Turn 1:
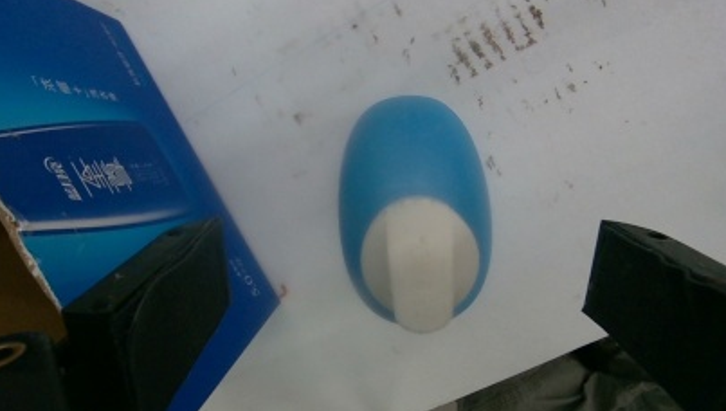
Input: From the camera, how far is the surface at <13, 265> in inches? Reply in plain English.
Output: The surface at <13, 265> has a depth from the camera of 9.1 inches.
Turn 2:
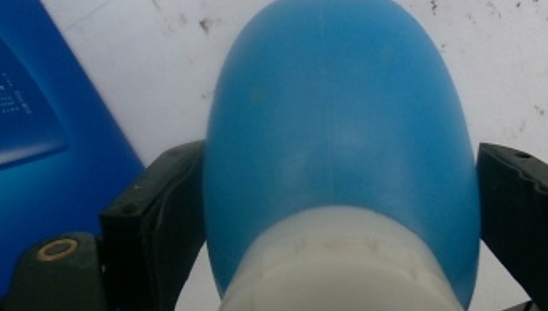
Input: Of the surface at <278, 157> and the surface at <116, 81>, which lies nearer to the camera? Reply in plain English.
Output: For the surface at <278, 157> versus the surface at <116, 81>, closer to the camera is the surface at <278, 157>.
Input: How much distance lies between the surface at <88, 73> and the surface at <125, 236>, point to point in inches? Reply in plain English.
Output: The real-world distance between the surface at <88, 73> and the surface at <125, 236> is approximately 8.0 inches.
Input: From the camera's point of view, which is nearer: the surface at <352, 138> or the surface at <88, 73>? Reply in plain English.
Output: Comparing the surface at <352, 138> and the surface at <88, 73>, the smaller distance from the camera belongs to the surface at <352, 138>.
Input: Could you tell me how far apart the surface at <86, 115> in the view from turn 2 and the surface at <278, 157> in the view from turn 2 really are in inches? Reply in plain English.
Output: The segment joining the surface at <86, 115> in the view from turn 2 and the surface at <278, 157> in the view from turn 2 has a length of 7.4 inches.
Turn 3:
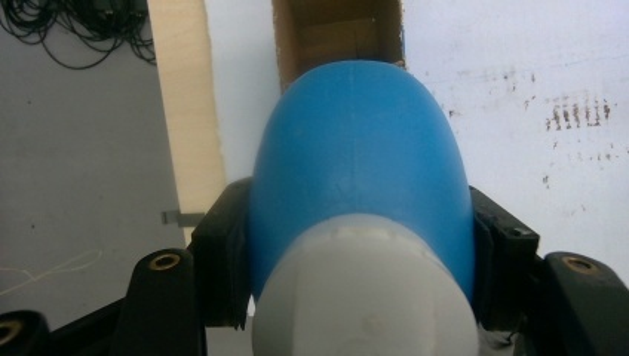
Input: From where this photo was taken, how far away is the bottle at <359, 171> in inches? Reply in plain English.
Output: The camera sees the bottle at <359, 171> at a depth of 2.8 inches.
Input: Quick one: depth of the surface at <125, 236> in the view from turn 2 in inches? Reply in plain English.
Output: Measured from the camera, the surface at <125, 236> in the view from turn 2 is 2.8 inches away.
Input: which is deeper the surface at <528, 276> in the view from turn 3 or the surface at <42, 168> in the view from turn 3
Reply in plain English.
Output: Comparing the surface at <528, 276> in the view from turn 3 with the surface at <42, 168> in the view from turn 3, the object at greater depth is the surface at <42, 168> in the view from turn 3.
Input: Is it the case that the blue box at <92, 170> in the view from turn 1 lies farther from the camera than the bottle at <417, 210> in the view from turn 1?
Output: yes
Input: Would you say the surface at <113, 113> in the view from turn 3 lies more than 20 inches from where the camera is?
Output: yes
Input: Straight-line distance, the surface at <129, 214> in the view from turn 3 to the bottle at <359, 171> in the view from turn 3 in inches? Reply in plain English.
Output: As the crow flies, the surface at <129, 214> in the view from turn 3 to the bottle at <359, 171> in the view from turn 3 is 51.5 inches.
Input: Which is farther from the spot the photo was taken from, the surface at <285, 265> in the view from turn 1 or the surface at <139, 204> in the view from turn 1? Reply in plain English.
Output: Comparing the surface at <285, 265> in the view from turn 1 with the surface at <139, 204> in the view from turn 1, the object at greater depth is the surface at <285, 265> in the view from turn 1.
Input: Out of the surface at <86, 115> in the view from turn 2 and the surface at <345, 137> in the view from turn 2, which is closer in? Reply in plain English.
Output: Of the surface at <86, 115> in the view from turn 2 and the surface at <345, 137> in the view from turn 2, the one in front from the camera's view is the surface at <345, 137> in the view from turn 2.
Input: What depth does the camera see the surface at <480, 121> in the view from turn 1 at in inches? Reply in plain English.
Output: The estimated depth of the surface at <480, 121> in the view from turn 1 from the camera is 11.1 inches.
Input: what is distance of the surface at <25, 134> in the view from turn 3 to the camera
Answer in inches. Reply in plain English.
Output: The z-distance from the camera to the surface at <25, 134> in the view from turn 3 is 46.9 inches.
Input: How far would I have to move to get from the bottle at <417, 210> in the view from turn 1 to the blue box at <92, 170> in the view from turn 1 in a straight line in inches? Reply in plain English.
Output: Straight-line distance, the bottle at <417, 210> in the view from turn 1 to the blue box at <92, 170> in the view from turn 1: 6.8 inches.
